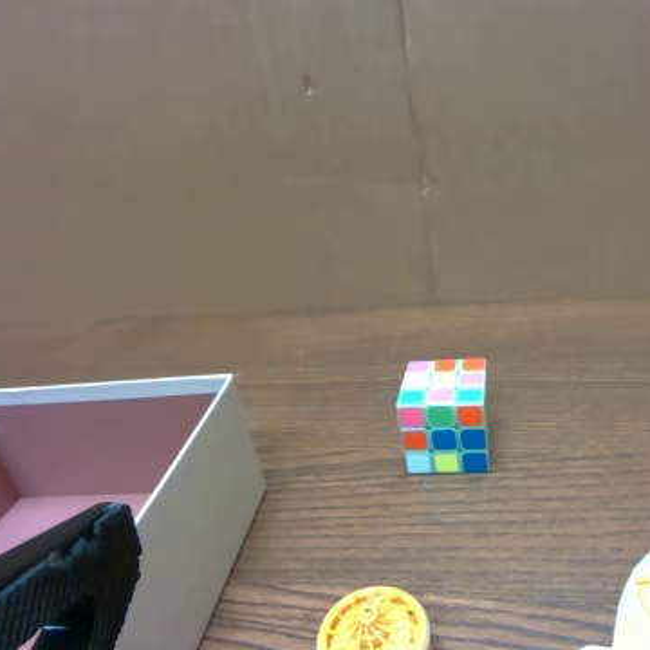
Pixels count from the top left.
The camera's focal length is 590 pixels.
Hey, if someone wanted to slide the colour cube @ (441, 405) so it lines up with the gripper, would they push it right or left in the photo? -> left
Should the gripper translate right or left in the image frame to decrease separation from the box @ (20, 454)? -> left
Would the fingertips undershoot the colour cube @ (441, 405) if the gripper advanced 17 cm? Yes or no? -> yes
